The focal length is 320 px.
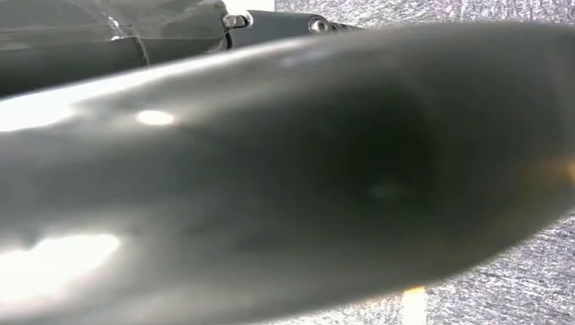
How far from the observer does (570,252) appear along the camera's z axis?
527mm

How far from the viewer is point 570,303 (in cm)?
52.2

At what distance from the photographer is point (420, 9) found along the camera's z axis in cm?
71.5

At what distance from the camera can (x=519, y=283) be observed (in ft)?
1.89

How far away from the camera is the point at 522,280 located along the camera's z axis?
572 mm

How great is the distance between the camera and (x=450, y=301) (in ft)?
2.16
